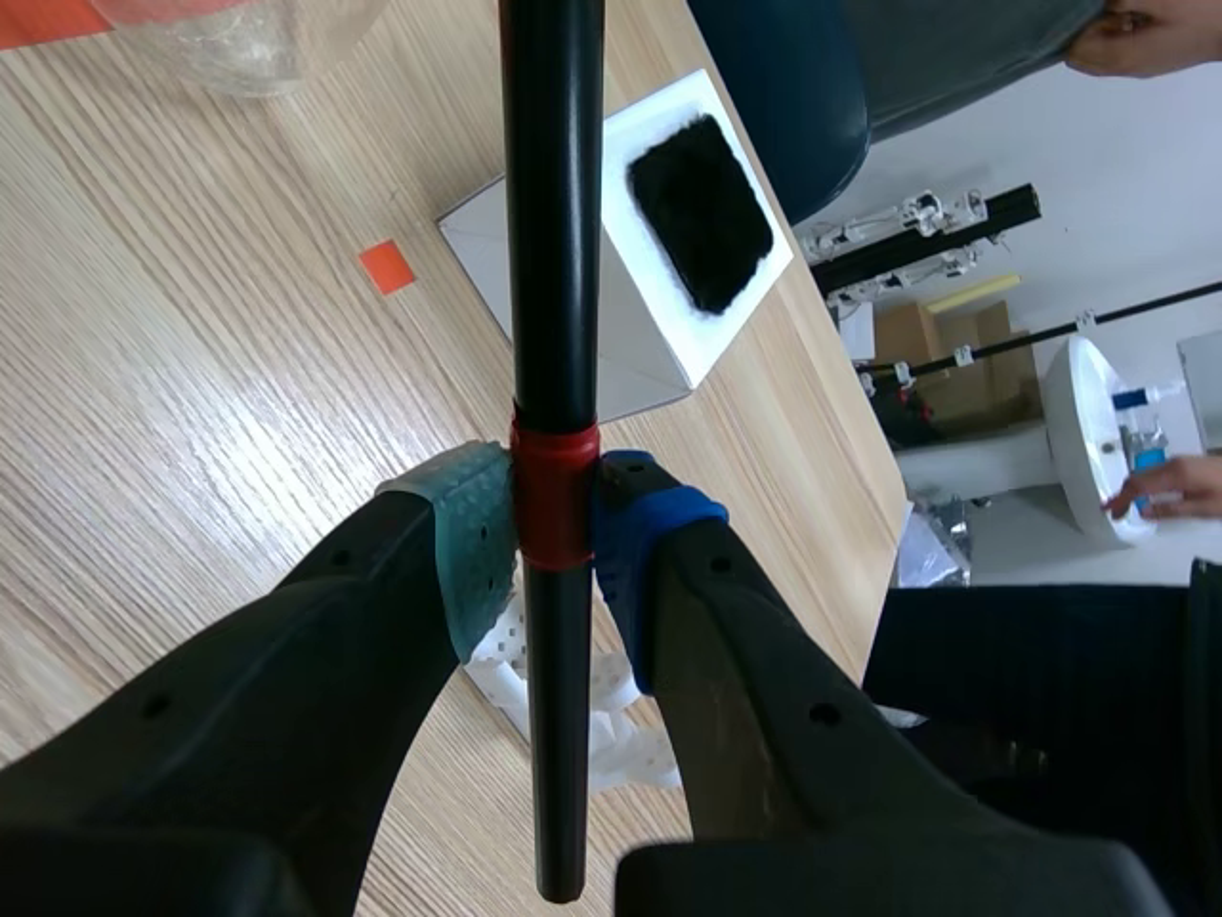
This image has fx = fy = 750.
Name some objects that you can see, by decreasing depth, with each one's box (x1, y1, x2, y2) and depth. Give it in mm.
cardboard box: [876, 302, 1043, 437], 2347 mm
white box: [836, 302, 876, 363], 2340 mm
white sink: [1041, 336, 1157, 546], 2056 mm
clear plastic bag: [895, 501, 972, 588], 2023 mm
dark blue chair: [689, 0, 871, 224], 600 mm
white box: [439, 71, 792, 420], 317 mm
orange square: [359, 241, 414, 294], 305 mm

